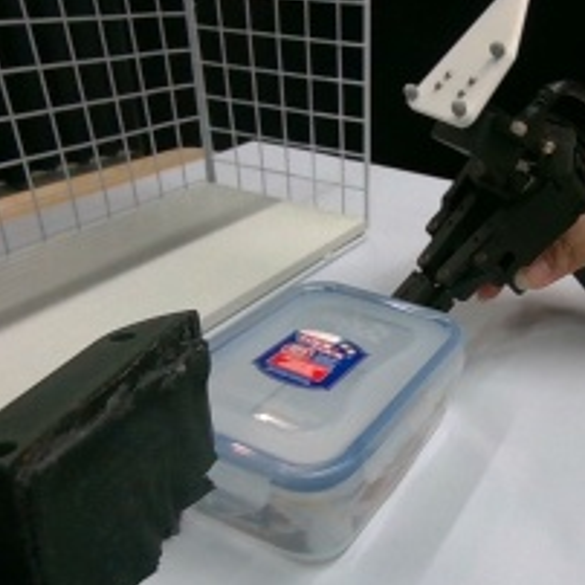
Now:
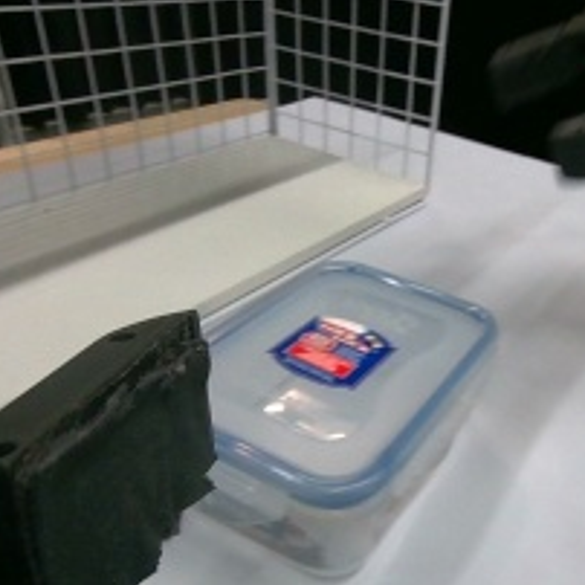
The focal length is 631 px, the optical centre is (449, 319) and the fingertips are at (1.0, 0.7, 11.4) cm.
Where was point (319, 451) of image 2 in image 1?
[298, 443]
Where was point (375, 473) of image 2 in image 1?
[347, 459]
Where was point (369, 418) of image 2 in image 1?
[343, 414]
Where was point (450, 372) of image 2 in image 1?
[417, 372]
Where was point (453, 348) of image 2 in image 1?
[421, 352]
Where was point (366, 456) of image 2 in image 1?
[339, 445]
